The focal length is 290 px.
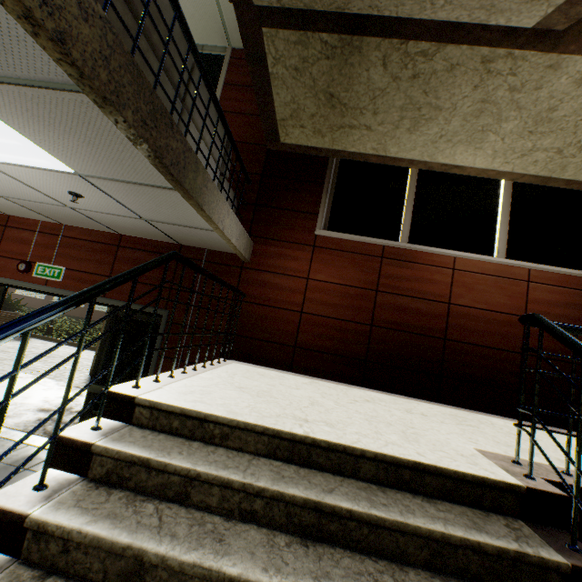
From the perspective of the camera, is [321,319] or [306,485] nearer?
[306,485]

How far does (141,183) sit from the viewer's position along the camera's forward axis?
2.47 metres

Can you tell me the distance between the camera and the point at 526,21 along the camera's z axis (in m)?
2.21

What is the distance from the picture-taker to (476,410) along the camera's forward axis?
12.6 ft

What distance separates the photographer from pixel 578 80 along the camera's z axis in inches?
105

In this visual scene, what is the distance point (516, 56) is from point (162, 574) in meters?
4.28

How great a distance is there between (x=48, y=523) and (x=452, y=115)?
15.0ft

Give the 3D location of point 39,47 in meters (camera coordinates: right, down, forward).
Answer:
(-1.07, -1.03, 1.23)

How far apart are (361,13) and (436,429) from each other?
11.5 feet

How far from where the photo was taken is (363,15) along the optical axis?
98.0 inches

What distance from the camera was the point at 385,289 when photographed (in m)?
4.16

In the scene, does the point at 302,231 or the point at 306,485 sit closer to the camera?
the point at 306,485

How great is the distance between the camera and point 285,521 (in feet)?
4.53

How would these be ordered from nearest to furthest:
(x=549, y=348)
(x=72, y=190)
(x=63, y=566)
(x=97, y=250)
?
(x=63, y=566), (x=72, y=190), (x=549, y=348), (x=97, y=250)

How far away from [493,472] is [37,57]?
311cm

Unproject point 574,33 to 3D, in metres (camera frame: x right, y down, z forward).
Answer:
(2.26, -2.05, 2.32)

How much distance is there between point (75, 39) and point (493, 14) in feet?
9.19

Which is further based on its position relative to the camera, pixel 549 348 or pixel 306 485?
pixel 549 348

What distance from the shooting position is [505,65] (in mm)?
2668

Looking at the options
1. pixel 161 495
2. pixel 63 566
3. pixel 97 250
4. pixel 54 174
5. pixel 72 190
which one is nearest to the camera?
pixel 63 566

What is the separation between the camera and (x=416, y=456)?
1694 mm

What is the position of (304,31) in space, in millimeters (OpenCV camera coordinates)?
(123, -2417, 2709)

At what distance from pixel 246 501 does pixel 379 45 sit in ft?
12.1
